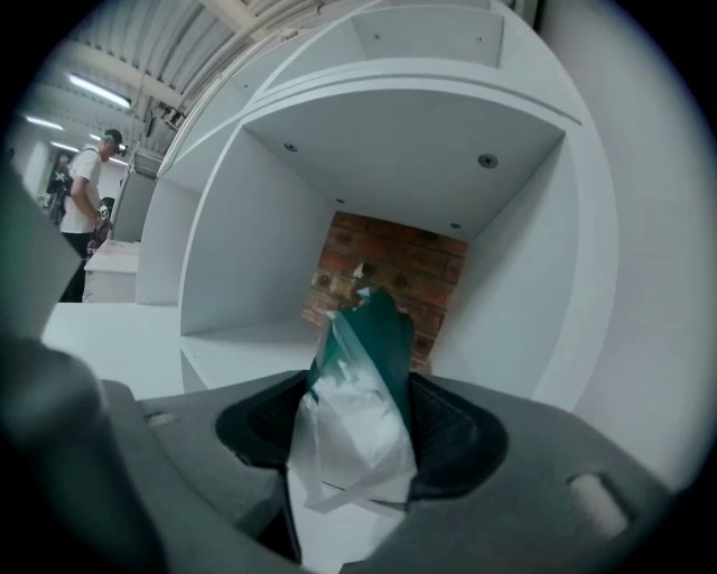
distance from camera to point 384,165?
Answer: I'd say 14.4 centimetres.
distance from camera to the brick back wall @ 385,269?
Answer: I'd say 39.4 centimetres.
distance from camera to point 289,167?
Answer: I'd say 18.7 centimetres.
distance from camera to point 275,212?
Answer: I'd say 19.9 centimetres.
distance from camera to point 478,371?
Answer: I'd say 11.3 centimetres.
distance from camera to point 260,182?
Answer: I'd say 16.2 centimetres.
